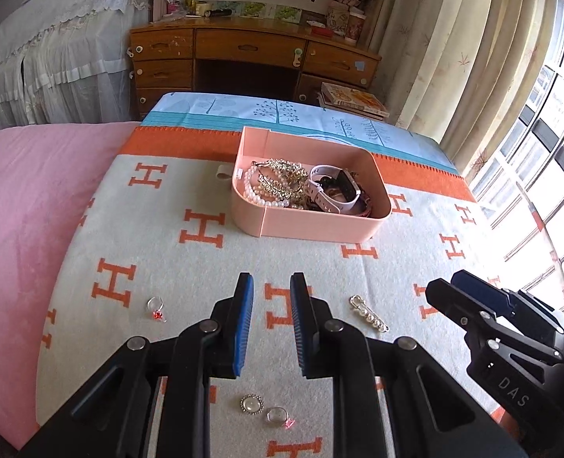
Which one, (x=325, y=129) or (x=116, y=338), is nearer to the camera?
(x=116, y=338)

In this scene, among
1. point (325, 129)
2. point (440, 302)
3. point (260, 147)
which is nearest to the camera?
point (440, 302)

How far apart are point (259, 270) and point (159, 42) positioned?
1162 mm

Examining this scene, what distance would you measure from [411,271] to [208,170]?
0.289 m

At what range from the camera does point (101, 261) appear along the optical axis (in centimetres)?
20.0

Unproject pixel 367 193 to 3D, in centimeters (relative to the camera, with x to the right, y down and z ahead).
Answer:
(11.3, -4.6, 30.3)

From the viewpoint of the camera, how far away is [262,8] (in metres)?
1.007

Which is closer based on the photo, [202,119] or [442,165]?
[202,119]

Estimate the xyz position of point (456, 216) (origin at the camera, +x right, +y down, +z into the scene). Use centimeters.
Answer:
(31.2, -1.7, 34.7)

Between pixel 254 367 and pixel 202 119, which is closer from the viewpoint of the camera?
pixel 254 367

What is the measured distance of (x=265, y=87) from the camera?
107.3 cm

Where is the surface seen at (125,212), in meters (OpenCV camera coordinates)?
(-0.182, -0.017, 0.239)

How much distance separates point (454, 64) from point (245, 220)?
0.761m

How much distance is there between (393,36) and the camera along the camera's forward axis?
75.5 cm

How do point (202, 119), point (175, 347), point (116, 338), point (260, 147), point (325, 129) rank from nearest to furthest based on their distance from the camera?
point (175, 347) → point (116, 338) → point (260, 147) → point (202, 119) → point (325, 129)

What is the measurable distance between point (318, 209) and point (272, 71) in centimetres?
102.8

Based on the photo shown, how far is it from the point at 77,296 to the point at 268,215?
0.218 m

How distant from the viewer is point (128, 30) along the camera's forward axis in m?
0.706

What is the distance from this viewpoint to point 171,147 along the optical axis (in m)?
0.312

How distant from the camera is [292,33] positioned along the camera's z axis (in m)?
0.780

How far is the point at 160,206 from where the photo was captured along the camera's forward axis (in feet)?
0.833

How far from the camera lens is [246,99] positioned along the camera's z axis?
43.9cm

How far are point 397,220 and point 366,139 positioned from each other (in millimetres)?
198
